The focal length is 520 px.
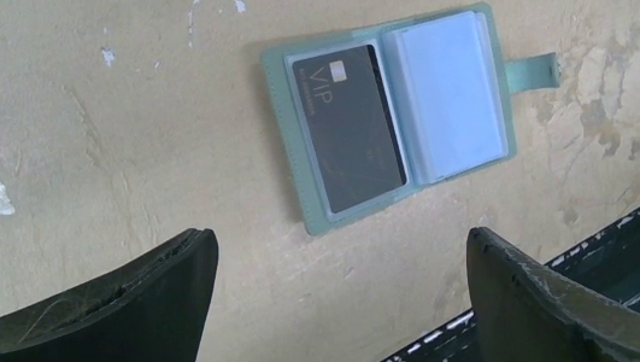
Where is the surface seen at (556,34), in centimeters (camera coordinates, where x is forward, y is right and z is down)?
(34.2, 16.5, -10.2)

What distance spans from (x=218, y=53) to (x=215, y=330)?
151mm

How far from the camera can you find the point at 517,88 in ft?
1.092

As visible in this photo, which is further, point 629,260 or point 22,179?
point 629,260

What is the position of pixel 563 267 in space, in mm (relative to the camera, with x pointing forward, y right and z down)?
(368, 179, 63)

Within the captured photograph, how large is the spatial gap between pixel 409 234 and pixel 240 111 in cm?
12.9

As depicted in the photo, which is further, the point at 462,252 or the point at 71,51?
the point at 462,252

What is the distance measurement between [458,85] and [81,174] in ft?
0.698

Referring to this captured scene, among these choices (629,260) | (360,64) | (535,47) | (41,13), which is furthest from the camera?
(629,260)

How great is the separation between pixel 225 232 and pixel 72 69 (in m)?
0.111

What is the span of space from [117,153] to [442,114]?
0.181 meters

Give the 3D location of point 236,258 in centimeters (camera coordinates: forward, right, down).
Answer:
(29.5, -4.5, 4.3)

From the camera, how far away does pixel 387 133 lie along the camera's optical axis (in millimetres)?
297

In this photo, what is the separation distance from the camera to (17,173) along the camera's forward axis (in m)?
0.257

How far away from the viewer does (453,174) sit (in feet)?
1.038

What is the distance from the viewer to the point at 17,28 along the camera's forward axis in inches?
9.75

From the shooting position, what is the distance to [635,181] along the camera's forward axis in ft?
1.257

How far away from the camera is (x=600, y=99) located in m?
0.361

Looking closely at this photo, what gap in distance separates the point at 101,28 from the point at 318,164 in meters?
0.127

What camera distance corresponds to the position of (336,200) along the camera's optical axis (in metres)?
0.288

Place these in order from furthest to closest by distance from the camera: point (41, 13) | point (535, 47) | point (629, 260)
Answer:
point (629, 260)
point (535, 47)
point (41, 13)

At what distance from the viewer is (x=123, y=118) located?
26.7 centimetres

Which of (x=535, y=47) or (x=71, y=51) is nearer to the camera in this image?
(x=71, y=51)
